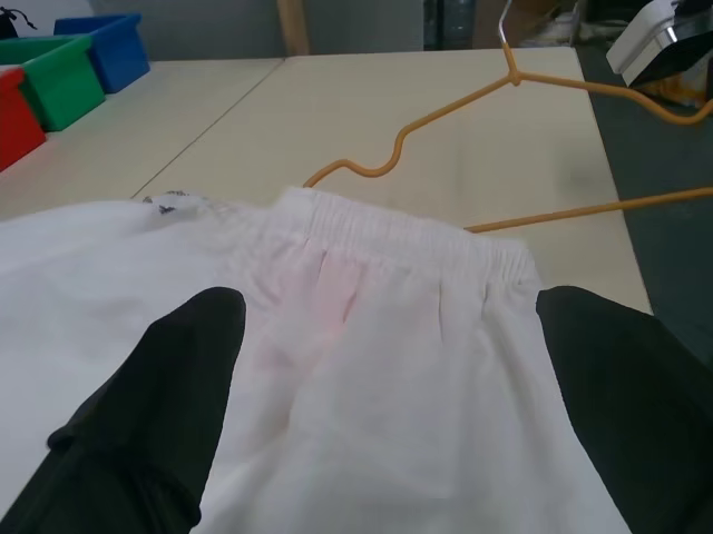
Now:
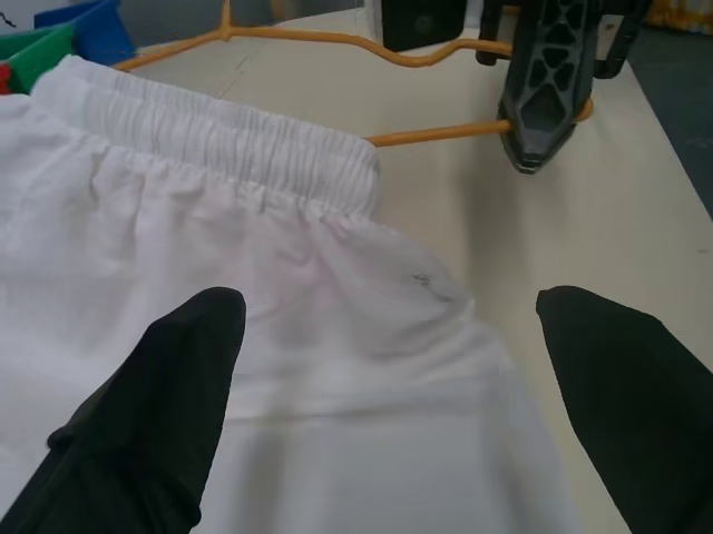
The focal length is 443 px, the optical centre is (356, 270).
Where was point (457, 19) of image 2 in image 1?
moved
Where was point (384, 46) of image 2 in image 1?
moved
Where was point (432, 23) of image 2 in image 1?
moved
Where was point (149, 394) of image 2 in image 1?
on the gripper
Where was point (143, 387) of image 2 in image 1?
on the gripper
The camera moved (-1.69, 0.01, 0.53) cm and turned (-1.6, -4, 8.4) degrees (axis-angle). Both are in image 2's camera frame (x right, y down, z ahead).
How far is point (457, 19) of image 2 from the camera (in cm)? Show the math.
In image 1: it moved, so can't triangulate
Depth by eye ≈ 18.2 cm
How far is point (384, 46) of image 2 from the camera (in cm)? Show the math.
In image 1: it moved, so can't triangulate
Depth by eye ≈ 18.8 cm
